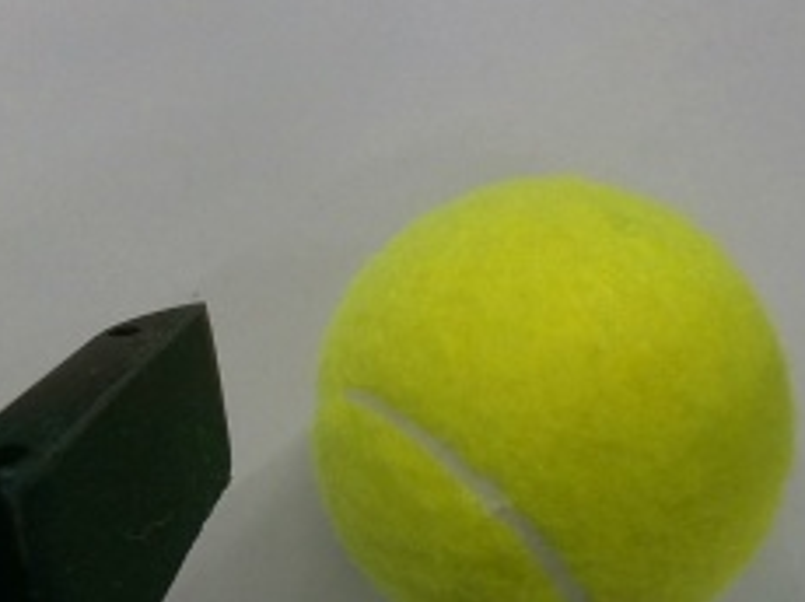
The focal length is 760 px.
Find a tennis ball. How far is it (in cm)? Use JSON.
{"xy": [554, 435], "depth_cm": 7.9}
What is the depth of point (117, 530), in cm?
7.3
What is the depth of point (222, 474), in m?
0.096
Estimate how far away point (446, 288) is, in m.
0.084
